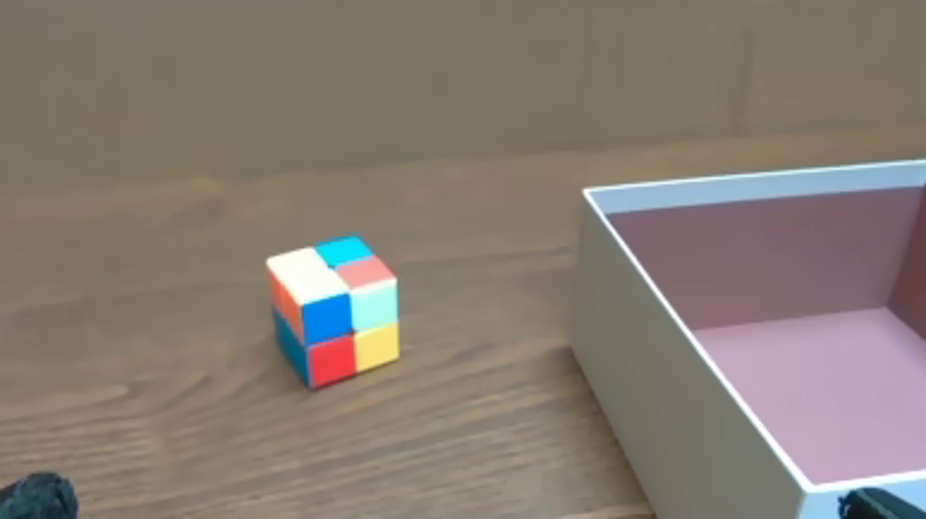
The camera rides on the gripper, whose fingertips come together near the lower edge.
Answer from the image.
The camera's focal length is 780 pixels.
What's the left-right separation from the fingertips to the cube seen at [331, 281]?
A. 6.0 cm left
B. 6.0 cm right
A.
How far back from the lens is the cube seen at [331, 281]?
A. 22.2 cm
B. 37.1 cm
B.
